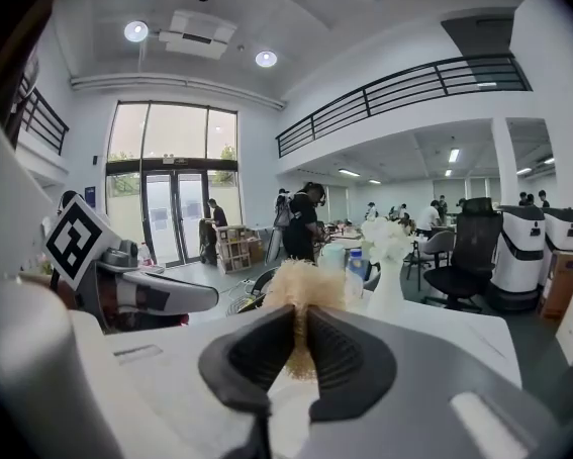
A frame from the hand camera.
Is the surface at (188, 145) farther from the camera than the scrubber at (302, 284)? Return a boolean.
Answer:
True
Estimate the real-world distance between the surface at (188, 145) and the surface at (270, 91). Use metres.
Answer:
3.20 m
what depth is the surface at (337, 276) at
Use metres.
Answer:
0.12 m
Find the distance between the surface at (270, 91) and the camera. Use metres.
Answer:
4.12 m
